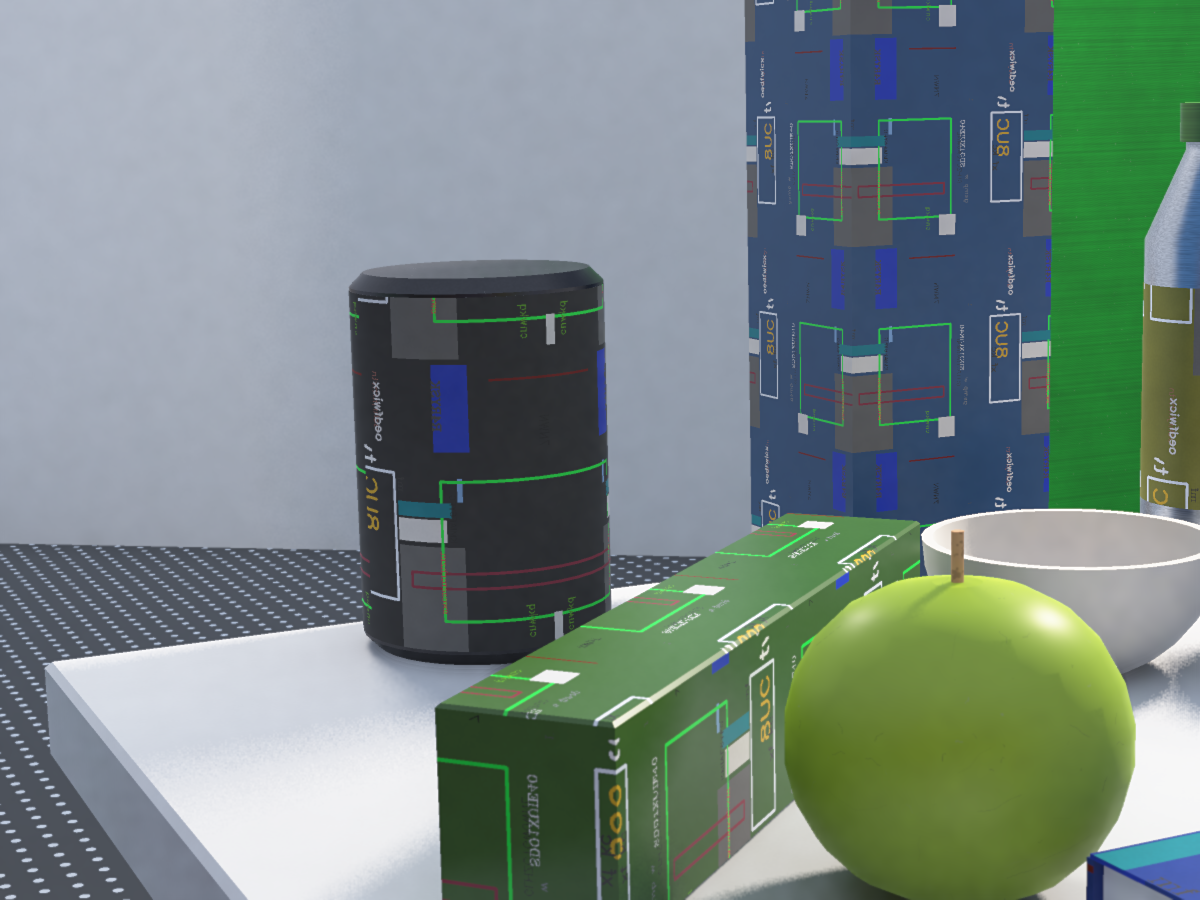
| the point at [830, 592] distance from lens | 0.496 m |
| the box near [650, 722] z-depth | 0.401 m |
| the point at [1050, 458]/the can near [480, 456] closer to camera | The can near [480, 456] |
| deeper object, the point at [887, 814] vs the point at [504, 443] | The point at [504, 443] |
